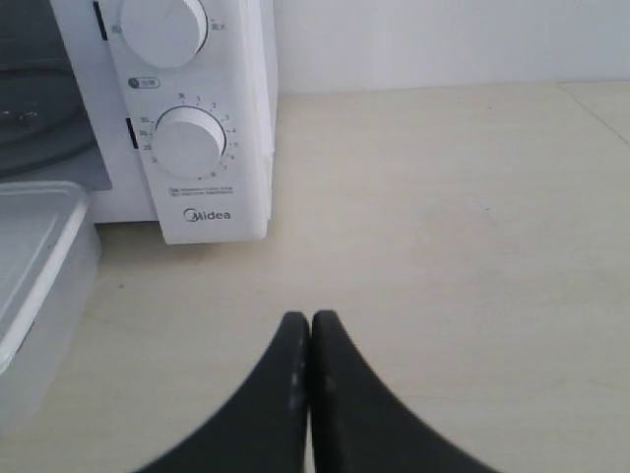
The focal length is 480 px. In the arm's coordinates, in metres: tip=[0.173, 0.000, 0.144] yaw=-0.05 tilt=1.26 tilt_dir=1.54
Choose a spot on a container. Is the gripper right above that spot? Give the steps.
Container: at (34, 276)
Spot straight below the gripper: below the image
Gap right in the image ≈ -0.171 m
Gap up in the image ≈ 0.134 m
Image right, in the arm's axes = (cos(yaw), sin(yaw)) = (cos(-0.05), sin(-0.05)) = (0.999, -0.050)
Image up, in the arm's axes = (-sin(yaw), cos(yaw)) = (0.050, 0.999)
Move = gap right · image right + gap up · image up = -0.171 · (0.999, -0.050) + 0.134 · (0.050, 0.999) = (-0.164, 0.142) m
Target = tip + move = (0.173, 0.000) + (-0.164, 0.142) = (0.009, 0.142) m
Length of the move = √((-0.164)² + 0.142²) = 0.217 m
Lined up (within 0.02 m)? 0.217 ≥ 0.02, so no
